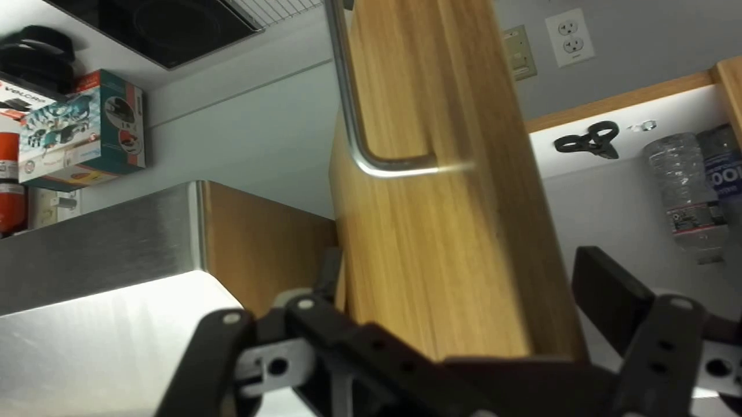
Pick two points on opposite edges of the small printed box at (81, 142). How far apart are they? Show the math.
True span ≈ 22.5 cm
Edge pixels: (77, 92), (86, 186)
Span in the image = √((86 − 77)² + (186 − 92)²) = 94 px
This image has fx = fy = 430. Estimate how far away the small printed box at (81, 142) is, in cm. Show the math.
Depth = focal length × true span / span in the image = 430 × 22.5 / 94 = 102.9 cm
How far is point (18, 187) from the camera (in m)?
1.13
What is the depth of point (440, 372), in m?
0.08
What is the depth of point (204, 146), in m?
1.03
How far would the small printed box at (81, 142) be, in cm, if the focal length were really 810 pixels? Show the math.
Depth = focal length × true span / span in the image = 810 × 22.5 / 94 = 193.9 cm
